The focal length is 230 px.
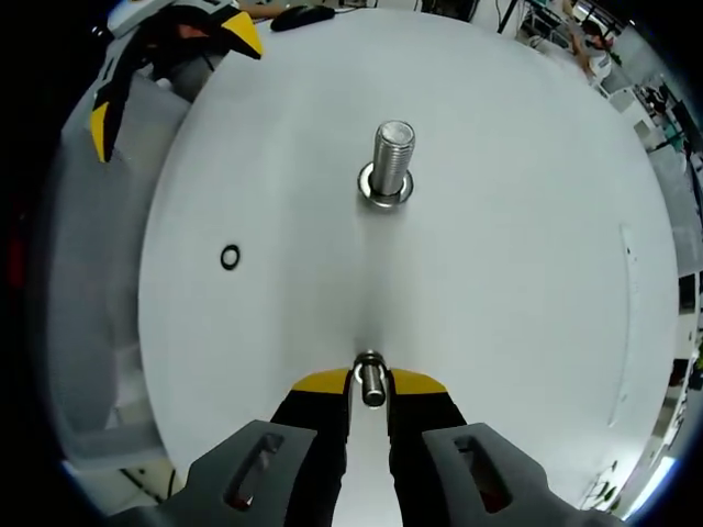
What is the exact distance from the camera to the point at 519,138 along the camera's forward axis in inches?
6.64

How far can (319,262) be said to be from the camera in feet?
0.493

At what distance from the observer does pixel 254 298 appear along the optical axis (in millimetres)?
147

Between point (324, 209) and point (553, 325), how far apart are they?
0.207 metres

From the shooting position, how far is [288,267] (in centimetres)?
15.0

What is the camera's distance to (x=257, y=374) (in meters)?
0.139

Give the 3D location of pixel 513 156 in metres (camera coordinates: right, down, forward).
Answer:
(0.144, -0.104, 0.165)

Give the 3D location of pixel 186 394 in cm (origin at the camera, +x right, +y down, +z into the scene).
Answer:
(-14.8, 10.8, 13.5)

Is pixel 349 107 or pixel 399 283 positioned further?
pixel 349 107

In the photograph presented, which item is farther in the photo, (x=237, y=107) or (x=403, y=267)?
(x=237, y=107)

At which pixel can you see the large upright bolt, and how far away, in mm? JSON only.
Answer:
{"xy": [390, 159], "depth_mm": 104}

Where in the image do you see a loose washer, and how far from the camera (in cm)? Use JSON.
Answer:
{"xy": [229, 258], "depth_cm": 15.1}

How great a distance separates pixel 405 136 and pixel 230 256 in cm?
13.9

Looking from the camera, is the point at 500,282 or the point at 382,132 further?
the point at 500,282

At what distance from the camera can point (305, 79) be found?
18.0 cm

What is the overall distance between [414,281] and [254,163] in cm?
15.5

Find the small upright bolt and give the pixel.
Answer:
(372, 380)

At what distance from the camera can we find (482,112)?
0.567ft

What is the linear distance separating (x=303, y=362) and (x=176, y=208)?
6.96 inches

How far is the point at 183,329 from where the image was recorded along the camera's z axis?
144mm
